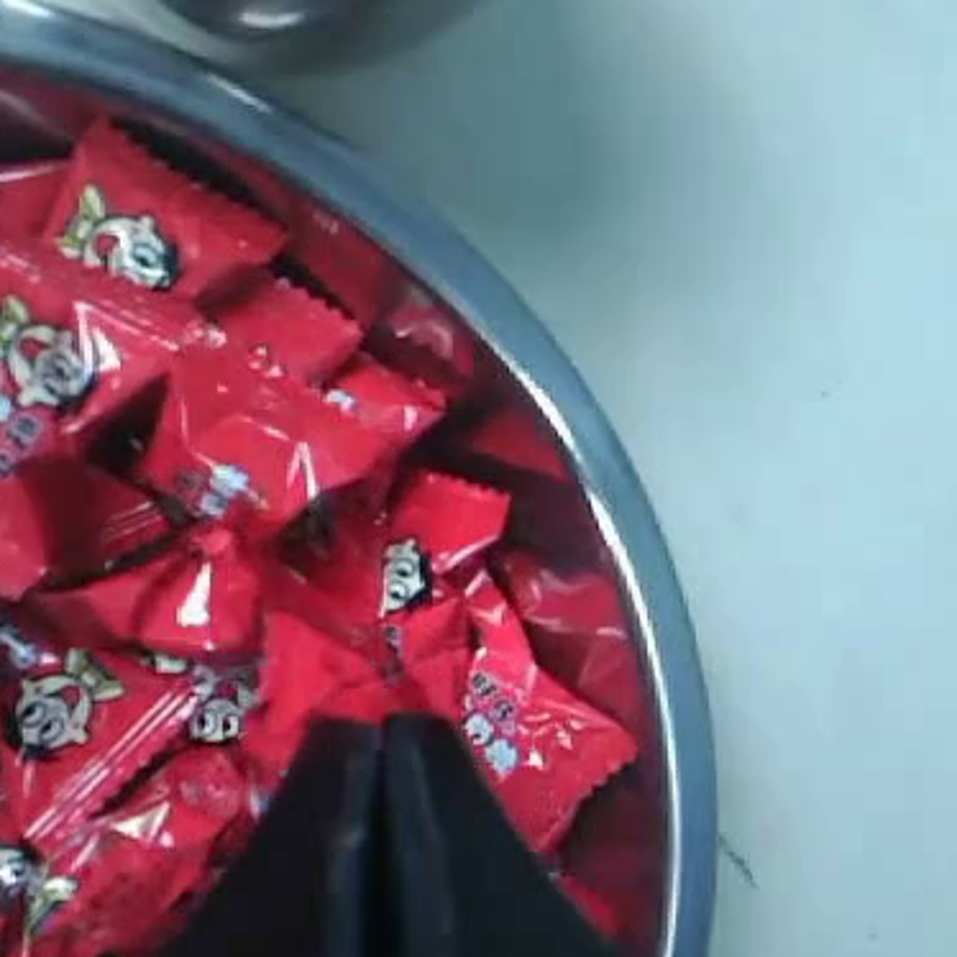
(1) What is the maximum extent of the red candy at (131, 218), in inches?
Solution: Roughly 1.0 in at its longest.
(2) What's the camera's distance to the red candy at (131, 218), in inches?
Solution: It's 6.5 in away.
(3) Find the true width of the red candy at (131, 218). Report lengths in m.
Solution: About 0.016 m across.
